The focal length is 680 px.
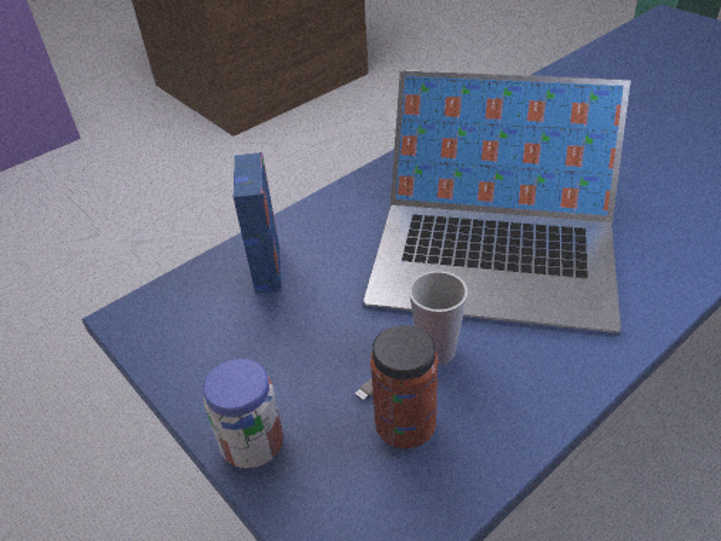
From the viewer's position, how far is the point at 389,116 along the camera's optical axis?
251.8 cm

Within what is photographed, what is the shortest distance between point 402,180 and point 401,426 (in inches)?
18.48

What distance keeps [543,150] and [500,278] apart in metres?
0.226

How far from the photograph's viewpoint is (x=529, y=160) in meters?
1.046

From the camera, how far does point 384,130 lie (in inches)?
96.32

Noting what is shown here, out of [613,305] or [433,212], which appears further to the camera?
[433,212]

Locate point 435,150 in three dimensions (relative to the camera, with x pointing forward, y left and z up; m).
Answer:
(1.073, -0.118, 0.189)

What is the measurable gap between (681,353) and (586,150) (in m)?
0.821

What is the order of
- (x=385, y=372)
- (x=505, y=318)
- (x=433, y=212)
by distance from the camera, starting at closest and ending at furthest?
(x=385, y=372) → (x=505, y=318) → (x=433, y=212)

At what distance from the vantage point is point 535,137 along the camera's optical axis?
1.040 metres

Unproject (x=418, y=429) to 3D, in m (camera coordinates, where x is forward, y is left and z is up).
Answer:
(0.750, -0.064, -0.175)

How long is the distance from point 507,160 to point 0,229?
5.699ft

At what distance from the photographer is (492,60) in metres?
2.800

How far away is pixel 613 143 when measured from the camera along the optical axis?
1018 mm

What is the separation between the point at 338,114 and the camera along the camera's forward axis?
8.358 ft

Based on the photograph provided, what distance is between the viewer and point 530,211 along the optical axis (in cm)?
105.7

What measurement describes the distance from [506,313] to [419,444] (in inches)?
9.18

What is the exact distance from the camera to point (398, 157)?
1.087 meters

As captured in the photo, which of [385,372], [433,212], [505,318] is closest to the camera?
[385,372]

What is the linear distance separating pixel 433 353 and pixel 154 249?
1.497 metres

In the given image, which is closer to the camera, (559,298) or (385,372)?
(385,372)

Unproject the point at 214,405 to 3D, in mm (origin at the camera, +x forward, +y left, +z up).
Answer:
(702, 150, -139)
